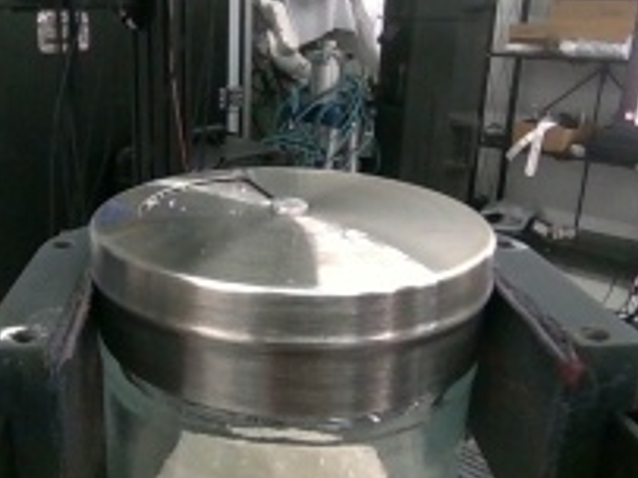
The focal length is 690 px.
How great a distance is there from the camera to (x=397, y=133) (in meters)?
2.27

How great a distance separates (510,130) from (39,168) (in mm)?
1996

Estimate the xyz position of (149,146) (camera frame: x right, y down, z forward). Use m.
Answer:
(-0.323, -0.176, 1.266)

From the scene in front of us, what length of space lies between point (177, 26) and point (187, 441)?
1178 mm

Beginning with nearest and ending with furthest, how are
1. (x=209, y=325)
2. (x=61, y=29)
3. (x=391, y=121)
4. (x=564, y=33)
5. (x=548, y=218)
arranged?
(x=209, y=325) < (x=61, y=29) < (x=391, y=121) < (x=564, y=33) < (x=548, y=218)

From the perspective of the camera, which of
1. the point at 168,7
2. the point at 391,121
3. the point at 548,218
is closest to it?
the point at 168,7

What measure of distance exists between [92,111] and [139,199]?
76.58 inches

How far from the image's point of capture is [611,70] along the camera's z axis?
283.7 cm

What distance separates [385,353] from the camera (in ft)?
0.24

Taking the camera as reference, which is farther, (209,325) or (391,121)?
(391,121)

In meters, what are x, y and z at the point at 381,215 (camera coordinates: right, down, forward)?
(0.008, -0.003, 0.094)

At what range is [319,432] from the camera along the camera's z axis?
0.07m

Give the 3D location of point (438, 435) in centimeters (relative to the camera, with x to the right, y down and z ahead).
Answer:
(1.4, 2.4, 8.5)

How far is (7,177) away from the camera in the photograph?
1.75m

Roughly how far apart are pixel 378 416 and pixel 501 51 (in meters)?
2.89

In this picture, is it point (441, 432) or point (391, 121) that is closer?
point (441, 432)

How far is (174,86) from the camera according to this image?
3.923 feet

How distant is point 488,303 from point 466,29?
222.9 centimetres

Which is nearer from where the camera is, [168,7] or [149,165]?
[168,7]

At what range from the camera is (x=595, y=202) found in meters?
2.96

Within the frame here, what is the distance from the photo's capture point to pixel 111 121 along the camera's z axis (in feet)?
6.41

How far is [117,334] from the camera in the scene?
0.08m

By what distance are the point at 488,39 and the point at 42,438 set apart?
7.696ft
